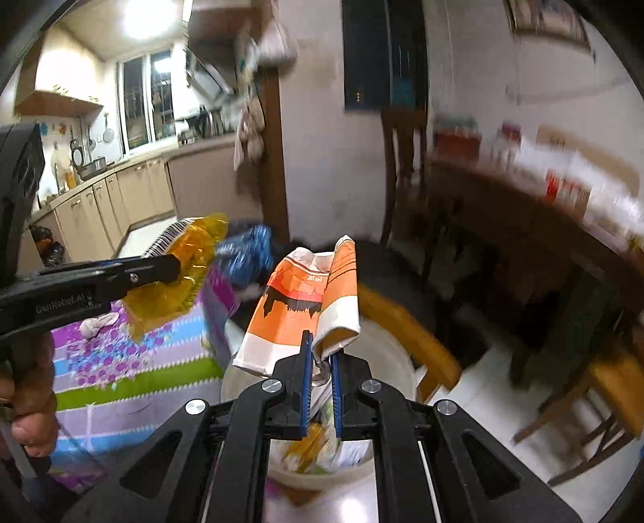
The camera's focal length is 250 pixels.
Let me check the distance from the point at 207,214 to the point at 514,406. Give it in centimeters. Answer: 180.7 cm
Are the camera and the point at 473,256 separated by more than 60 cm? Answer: Yep
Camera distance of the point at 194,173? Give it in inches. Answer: 45.4 in
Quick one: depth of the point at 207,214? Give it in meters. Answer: 1.316 m
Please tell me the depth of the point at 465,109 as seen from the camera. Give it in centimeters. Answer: 121.5 cm
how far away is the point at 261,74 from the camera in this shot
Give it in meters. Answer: 0.832 m
